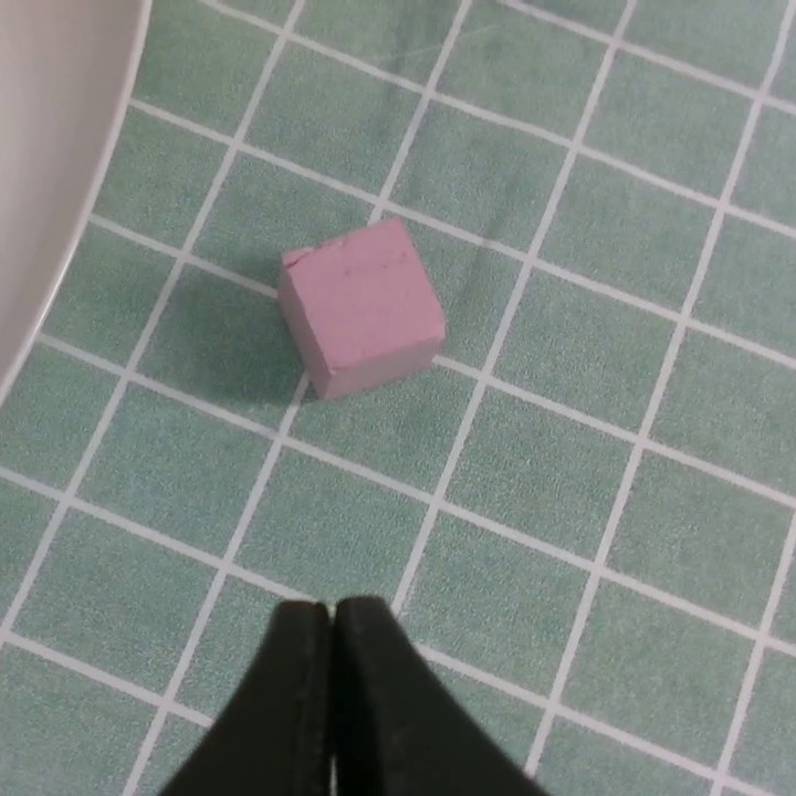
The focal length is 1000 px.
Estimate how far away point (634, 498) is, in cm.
29.6
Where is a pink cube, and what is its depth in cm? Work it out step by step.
Location: (359, 305)
Endpoints: (338, 239), (386, 383)
Size in pixels = √((386 − 338)² + (383 − 239)²) = 152 px
Physical size ≈ 4.4 cm
Distance = focal length × physical size ÷ size in pixels = 1000 × 4.4 ÷ 152 = 28.9 cm
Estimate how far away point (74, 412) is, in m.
0.297
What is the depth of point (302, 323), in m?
0.275
